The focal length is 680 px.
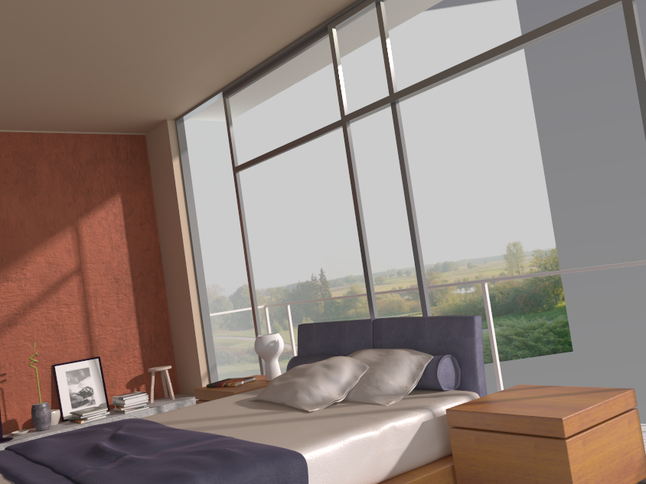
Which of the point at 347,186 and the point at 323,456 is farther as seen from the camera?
the point at 347,186

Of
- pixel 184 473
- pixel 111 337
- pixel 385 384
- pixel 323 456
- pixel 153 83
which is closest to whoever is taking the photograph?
pixel 184 473

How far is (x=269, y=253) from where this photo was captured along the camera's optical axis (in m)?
24.0

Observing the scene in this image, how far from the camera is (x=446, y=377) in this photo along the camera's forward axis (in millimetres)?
3572

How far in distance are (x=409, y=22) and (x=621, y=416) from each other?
909 inches

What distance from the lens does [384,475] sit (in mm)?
3002

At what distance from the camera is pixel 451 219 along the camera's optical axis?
78.0 feet

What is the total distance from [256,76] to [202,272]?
2207 millimetres

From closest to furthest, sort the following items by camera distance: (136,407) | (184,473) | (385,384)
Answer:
(184,473) < (385,384) < (136,407)

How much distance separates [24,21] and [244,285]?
19855 mm

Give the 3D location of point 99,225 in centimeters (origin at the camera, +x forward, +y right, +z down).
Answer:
(714, -234, -18)

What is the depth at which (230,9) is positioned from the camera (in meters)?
4.63

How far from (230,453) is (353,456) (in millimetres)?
540

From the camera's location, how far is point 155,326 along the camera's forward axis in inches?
289

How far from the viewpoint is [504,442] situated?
9.45ft

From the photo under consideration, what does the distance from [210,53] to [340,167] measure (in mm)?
18749

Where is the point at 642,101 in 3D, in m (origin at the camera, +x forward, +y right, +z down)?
(3.22, 1.53, -0.67)

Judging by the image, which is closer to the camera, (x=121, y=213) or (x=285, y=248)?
(x=121, y=213)

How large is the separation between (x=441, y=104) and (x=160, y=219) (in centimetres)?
1822

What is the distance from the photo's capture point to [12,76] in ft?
17.4

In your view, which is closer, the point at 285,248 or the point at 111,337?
the point at 111,337

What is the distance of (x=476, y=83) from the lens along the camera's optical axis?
24005 millimetres

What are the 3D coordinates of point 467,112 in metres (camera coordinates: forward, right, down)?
(23.96, 5.11, -4.58)
